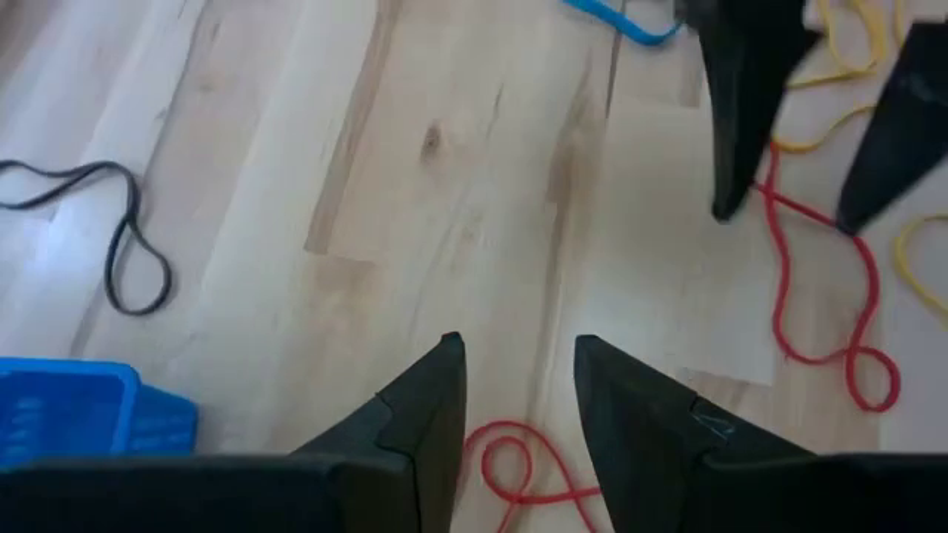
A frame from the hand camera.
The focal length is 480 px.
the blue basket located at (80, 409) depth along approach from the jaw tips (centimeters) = 8
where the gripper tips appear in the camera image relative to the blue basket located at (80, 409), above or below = above
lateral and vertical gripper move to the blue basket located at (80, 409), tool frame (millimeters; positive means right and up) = [-187, -75]
